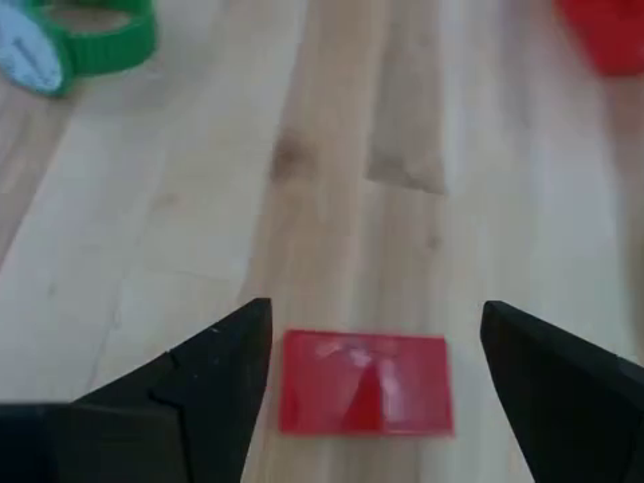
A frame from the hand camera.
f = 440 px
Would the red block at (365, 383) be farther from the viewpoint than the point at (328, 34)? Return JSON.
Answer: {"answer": false}
